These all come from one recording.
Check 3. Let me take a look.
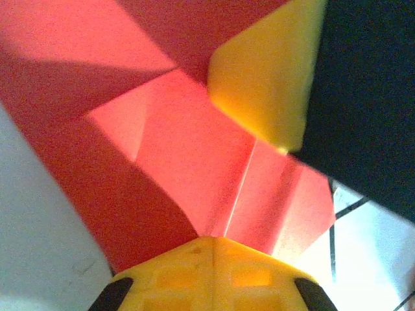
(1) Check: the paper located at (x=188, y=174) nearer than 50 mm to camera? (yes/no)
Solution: no
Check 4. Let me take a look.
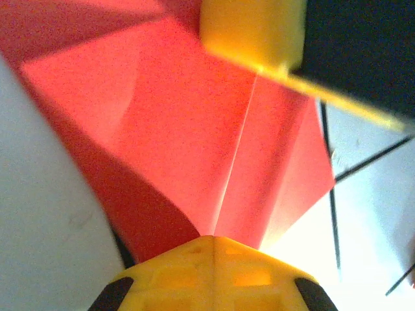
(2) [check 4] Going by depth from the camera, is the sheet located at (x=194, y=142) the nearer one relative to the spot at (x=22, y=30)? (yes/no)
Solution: no
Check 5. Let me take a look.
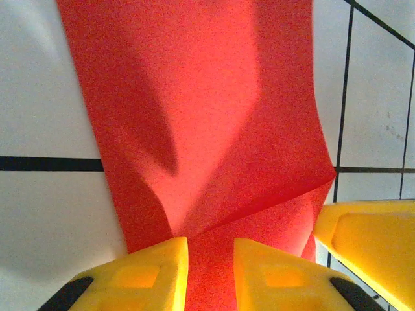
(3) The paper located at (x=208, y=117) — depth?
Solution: Depth: 100 mm.
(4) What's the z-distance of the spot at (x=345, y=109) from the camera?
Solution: 156 mm or so.
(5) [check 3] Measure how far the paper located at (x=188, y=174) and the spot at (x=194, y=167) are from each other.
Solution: About 3 mm apart.
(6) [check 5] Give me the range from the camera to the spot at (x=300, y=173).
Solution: 134 mm.
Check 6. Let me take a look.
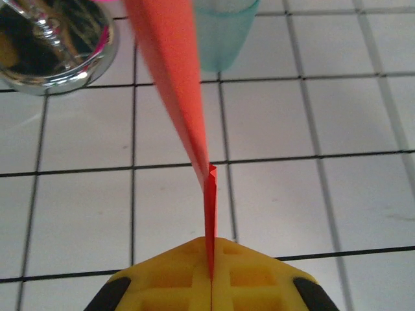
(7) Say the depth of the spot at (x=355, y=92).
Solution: The depth is 306 mm.
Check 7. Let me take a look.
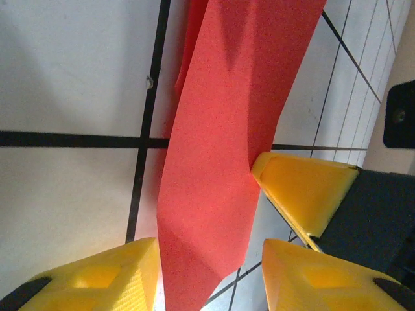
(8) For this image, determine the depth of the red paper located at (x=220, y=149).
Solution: It's roughly 122 mm from the lens.
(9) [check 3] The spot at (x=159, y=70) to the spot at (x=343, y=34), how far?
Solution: Roughly 49 mm in a straight line.
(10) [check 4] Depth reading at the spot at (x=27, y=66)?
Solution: About 62 mm.
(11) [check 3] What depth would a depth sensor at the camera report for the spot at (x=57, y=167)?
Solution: Looks like 67 mm.
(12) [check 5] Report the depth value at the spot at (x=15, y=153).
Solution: Approximately 68 mm.
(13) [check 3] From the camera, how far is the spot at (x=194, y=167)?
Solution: 87 mm from the camera.
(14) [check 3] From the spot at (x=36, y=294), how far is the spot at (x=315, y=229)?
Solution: It's about 113 mm.
